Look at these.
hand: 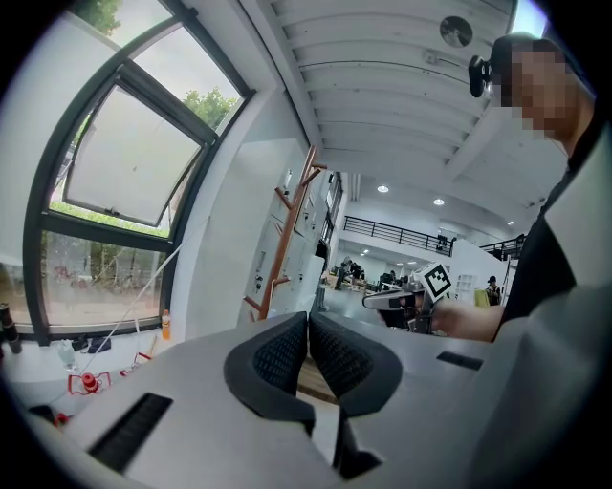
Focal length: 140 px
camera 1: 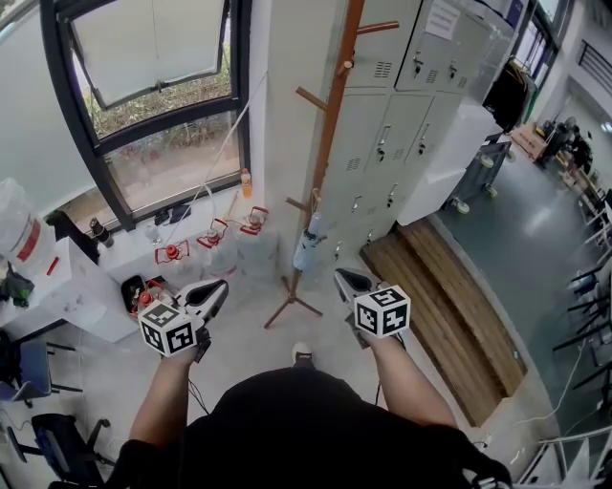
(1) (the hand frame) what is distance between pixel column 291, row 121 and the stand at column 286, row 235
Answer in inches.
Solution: Taking depth into account, pixel column 291, row 121 and the stand at column 286, row 235 are 61.1 inches apart.
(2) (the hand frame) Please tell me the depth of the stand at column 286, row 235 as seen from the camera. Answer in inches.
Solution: The stand at column 286, row 235 appears at a camera distance of 21.5 inches.
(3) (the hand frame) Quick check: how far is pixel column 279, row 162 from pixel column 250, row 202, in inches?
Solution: Pixel column 279, row 162 and pixel column 250, row 202 sit about 10.2 inches from each other.
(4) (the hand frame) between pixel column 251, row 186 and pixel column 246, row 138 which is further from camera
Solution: Between pixel column 251, row 186 and pixel column 246, row 138, the one lying at greater depth is pixel column 246, row 138.
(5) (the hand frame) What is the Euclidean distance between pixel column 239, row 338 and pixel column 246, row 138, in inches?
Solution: Going straight from pixel column 239, row 338 to pixel column 246, row 138 covers 48.9 inches.
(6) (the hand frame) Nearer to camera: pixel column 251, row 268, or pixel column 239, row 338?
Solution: Looking at pixel column 251, row 268 and pixel column 239, row 338, what sits nearer the lens is pixel column 239, row 338.
